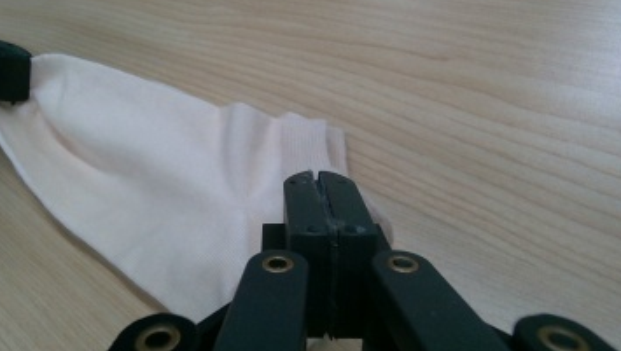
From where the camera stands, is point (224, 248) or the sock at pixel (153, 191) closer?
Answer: point (224, 248)
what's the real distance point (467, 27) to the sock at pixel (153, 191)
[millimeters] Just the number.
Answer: 172
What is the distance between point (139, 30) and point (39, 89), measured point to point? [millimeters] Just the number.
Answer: 90
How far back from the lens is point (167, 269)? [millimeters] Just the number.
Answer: 124
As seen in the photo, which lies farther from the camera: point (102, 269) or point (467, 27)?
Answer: point (467, 27)
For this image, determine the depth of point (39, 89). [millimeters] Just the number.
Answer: 183
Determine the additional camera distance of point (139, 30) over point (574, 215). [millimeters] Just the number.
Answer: 119
